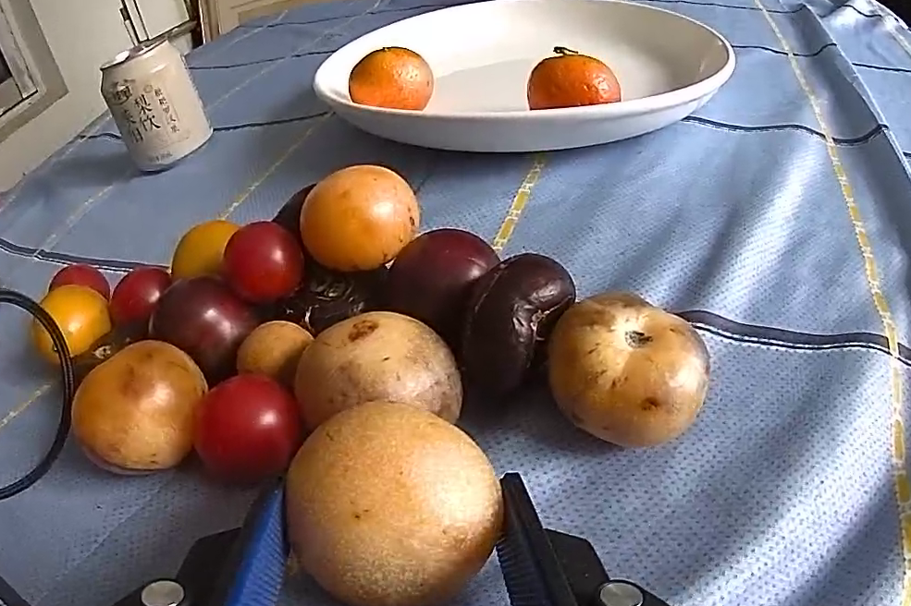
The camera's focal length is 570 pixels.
Q1. From this photo, how wide is the brownish fruit located at (357, 216) in millimetres?
A1. Somewhere near 38 mm.

Q2. farther from camera: the orange located at (393, 78) or the brown round fruit located at (388, 491)?
A2. That's the orange.

Q3. What distance is there between the brownish fruit located at (357, 216) and the orange located at (393, 78) in millimetres?
A3. Best guess: 152 mm.

